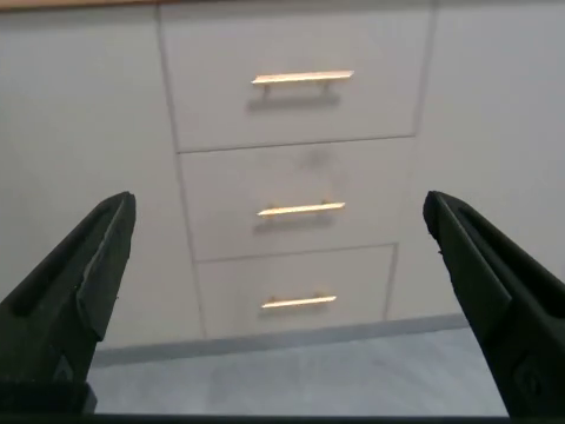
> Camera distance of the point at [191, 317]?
Estimated at 0.843 metres.
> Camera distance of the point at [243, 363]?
Estimated at 0.887 metres.
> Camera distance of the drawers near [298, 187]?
Estimated at 0.708 metres.
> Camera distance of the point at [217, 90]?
Estimated at 0.593 metres.
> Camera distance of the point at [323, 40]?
Estimated at 0.581 metres.
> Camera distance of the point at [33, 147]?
Estimated at 0.593 metres.
